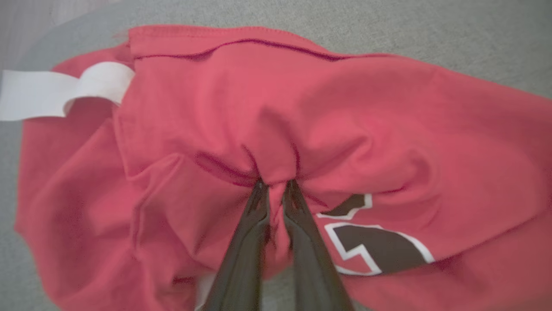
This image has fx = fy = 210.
How far is pixel [310, 20] to pixel [230, 17] (inches)? Tell me briefly.
Answer: Best guess: 2.5 in.
How far is pixel [337, 21] to pixel [225, 141] (inches)? Tell me briefly.
Answer: Best guess: 5.1 in.
How far is pixel [335, 183] to pixel [123, 204] (inches)? Tell me briefly.
Answer: Best guess: 4.0 in.
Could you estimate how far pixel [230, 17] is from the camera (inches)? Tell me briefly.
Answer: Estimated at 6.5 in.
Tell me how far into the scene pixel [337, 21] sits, measured from the camera. I need it in inches. Tell me briefly.
Answer: Roughly 5.9 in from the viewpoint.
Let me know the depth of pixel [310, 20]. I need it in inches. Tell me briefly.
Answer: Its depth is about 6.1 in.
How much farther off is pixel [308, 25] than pixel [123, 204] (inches)? Tell me briefly.
Answer: The gap is 1.9 in.
